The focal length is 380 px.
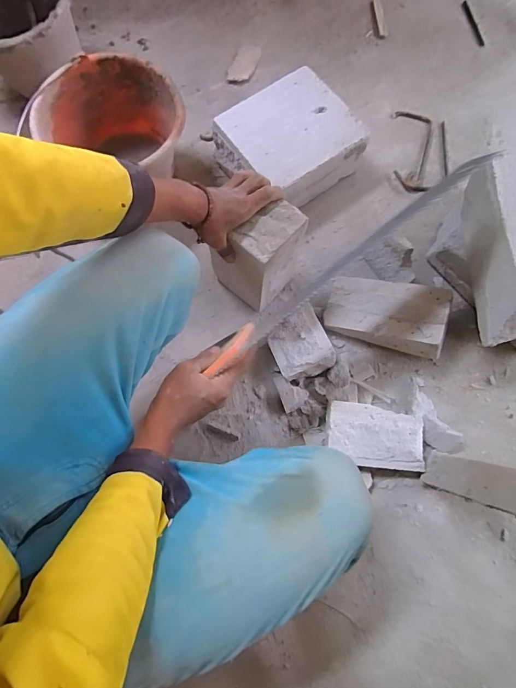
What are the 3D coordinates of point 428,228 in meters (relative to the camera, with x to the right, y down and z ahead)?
(0.339, -0.229, 0.765)

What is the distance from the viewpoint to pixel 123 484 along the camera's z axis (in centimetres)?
37.5

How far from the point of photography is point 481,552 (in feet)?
2.074

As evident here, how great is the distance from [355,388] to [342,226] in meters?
0.326

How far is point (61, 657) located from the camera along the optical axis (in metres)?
0.250

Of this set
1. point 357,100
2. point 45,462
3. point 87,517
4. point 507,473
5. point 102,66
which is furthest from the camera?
point 357,100

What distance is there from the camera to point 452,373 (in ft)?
2.308

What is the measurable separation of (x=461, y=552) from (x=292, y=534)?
43.3 cm

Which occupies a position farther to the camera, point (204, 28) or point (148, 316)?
point (204, 28)

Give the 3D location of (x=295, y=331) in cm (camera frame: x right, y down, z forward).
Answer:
(6.5, -2.2, 67.3)

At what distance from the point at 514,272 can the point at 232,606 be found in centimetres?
54.8

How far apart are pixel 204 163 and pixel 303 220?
14.32 inches

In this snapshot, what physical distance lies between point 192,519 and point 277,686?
40.6cm

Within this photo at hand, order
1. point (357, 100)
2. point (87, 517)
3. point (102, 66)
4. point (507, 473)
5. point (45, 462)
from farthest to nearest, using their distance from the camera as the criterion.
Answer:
point (357, 100)
point (102, 66)
point (507, 473)
point (45, 462)
point (87, 517)

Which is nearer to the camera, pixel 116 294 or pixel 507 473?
pixel 116 294

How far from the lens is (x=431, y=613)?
609mm

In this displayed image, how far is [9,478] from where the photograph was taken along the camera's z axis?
1.265 feet

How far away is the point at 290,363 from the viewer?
66.2 centimetres

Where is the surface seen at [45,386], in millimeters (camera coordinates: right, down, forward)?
(-219, 44, 397)

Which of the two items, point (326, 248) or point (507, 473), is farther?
point (326, 248)

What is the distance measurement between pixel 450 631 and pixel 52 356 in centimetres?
70.9

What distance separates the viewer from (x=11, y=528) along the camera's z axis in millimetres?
375

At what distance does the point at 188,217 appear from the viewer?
45.8 cm
